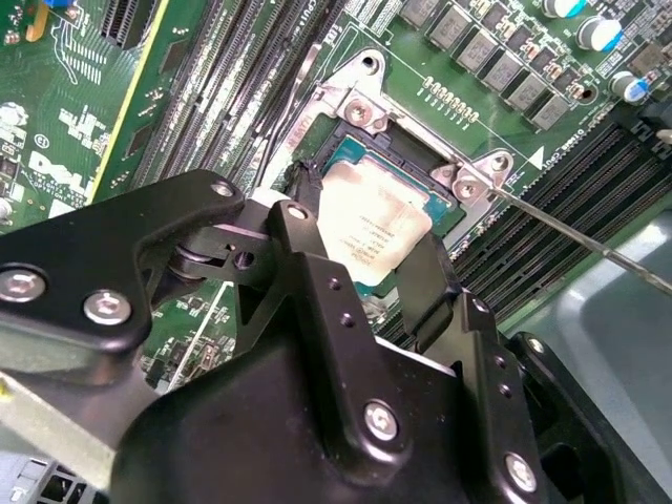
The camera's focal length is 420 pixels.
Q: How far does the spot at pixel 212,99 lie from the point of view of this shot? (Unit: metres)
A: 0.136 m.
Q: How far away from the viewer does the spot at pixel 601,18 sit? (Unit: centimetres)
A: 11.7 cm.
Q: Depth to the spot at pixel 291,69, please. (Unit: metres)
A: 0.130 m.
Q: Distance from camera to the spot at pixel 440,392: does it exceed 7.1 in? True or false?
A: False.
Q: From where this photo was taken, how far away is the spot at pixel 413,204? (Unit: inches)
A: 5.8 in.
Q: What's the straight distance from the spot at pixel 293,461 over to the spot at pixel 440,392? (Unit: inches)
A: 1.5 in.
